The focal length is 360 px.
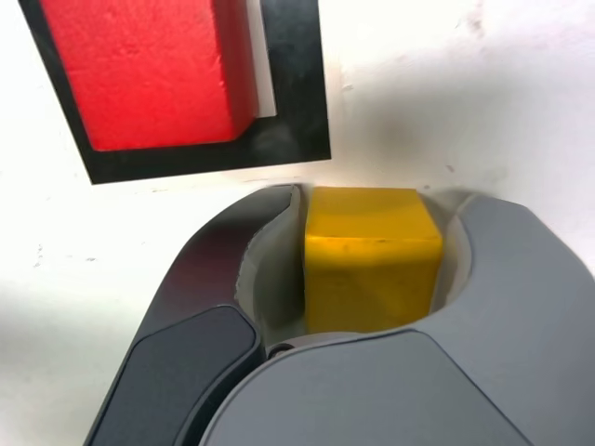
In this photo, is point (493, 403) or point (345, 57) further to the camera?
point (345, 57)

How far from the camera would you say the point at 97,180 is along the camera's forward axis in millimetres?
145

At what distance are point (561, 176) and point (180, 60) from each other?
135mm

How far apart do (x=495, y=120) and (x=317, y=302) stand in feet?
0.287

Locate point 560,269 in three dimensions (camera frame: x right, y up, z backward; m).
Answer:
(0.054, -0.009, -0.073)

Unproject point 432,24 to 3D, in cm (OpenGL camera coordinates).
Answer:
(4.3, 6.2, -11.3)

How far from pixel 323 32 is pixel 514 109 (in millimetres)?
69

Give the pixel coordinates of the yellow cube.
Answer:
[371,265]

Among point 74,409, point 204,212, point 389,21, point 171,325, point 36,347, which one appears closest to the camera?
point 171,325

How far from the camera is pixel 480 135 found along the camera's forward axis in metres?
0.127

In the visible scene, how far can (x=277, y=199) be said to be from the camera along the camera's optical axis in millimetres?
115

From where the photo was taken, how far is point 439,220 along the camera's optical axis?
143 mm

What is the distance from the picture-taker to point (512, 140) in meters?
0.127

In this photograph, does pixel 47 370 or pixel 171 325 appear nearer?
pixel 171 325

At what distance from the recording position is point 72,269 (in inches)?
6.58

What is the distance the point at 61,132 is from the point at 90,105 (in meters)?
0.059

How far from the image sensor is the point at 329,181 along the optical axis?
0.139 metres

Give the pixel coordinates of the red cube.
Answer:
[139,70]

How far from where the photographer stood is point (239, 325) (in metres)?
0.072
